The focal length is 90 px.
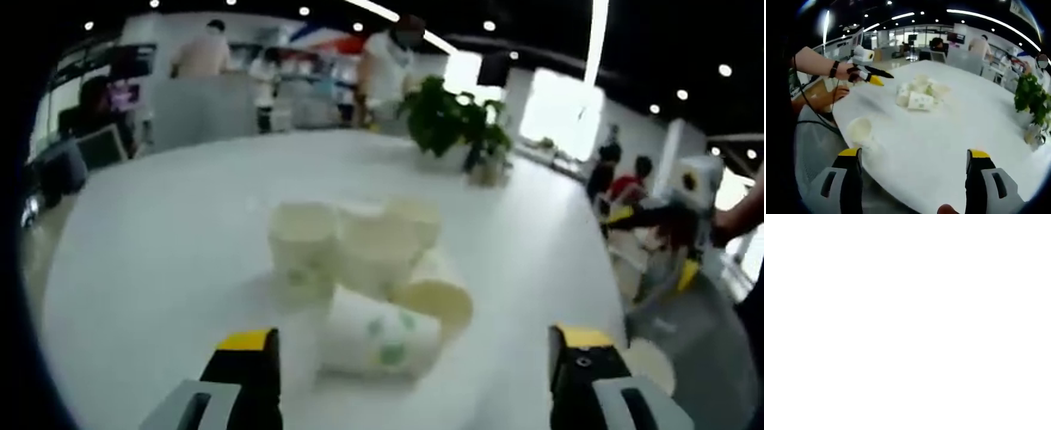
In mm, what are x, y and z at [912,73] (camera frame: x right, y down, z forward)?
(0, -270, 703)

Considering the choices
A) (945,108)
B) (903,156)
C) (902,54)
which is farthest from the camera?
(902,54)

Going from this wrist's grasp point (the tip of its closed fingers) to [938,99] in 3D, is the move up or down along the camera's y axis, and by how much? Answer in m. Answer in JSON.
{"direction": "up", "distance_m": 0.090}

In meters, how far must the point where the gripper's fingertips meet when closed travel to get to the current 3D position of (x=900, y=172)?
0.124

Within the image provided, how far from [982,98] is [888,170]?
601 mm

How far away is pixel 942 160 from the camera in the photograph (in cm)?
21.4

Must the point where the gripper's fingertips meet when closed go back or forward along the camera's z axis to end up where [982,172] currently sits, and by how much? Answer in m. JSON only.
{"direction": "back", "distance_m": 0.078}

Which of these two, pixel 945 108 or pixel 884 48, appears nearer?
pixel 945 108

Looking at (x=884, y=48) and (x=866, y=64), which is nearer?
(x=866, y=64)

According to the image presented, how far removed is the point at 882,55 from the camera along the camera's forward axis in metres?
4.212

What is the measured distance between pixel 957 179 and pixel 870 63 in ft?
1.578

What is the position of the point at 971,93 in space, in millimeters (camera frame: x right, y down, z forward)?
(363, -93, 498)

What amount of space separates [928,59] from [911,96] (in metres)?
4.205

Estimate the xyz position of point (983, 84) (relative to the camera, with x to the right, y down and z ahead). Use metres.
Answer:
(0.624, -0.207, 0.644)

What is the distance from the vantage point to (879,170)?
187mm

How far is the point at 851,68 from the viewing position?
0.865ft

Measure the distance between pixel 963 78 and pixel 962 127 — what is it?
0.571 metres

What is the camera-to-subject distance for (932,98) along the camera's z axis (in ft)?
1.124

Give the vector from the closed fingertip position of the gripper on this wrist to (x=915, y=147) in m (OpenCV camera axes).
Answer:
(-0.003, 0.053, 0.118)

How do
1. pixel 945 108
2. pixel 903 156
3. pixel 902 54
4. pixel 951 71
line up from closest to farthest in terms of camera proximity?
pixel 903 156 → pixel 945 108 → pixel 951 71 → pixel 902 54

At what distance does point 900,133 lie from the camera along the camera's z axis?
0.926 ft

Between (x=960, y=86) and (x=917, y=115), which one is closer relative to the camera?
(x=917, y=115)

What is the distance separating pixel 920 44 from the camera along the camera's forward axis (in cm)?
454.2

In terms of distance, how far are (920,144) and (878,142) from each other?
0.123 metres

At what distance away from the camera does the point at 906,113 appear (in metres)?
0.352

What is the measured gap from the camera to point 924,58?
3923 mm

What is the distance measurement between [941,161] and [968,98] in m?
0.383
